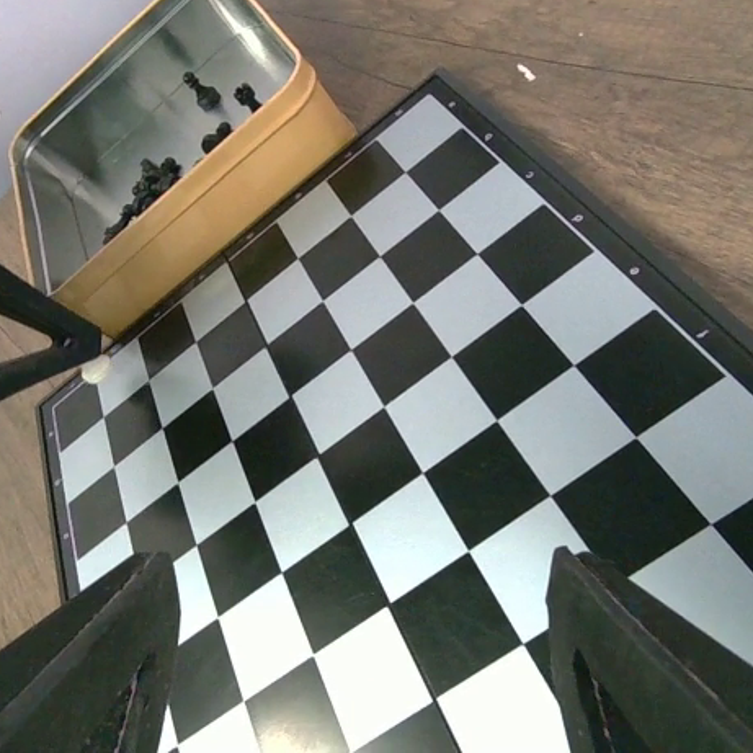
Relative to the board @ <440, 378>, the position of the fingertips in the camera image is lower.
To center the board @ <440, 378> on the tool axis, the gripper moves 2.9 cm right and 3.4 cm down.
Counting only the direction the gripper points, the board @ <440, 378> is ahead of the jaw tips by 14.0 cm.
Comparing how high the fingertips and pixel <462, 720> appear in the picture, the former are higher.
